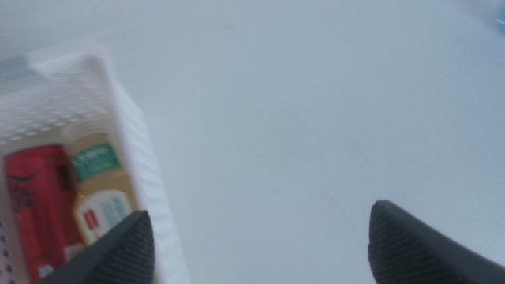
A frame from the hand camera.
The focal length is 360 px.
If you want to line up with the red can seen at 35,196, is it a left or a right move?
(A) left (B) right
A
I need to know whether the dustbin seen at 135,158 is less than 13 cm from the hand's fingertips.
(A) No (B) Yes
A
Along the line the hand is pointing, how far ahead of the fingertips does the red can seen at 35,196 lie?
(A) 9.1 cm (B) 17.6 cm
B
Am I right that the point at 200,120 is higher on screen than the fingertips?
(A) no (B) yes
B
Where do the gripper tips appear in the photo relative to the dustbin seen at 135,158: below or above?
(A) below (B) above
A
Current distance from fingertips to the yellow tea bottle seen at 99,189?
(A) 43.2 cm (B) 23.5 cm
B
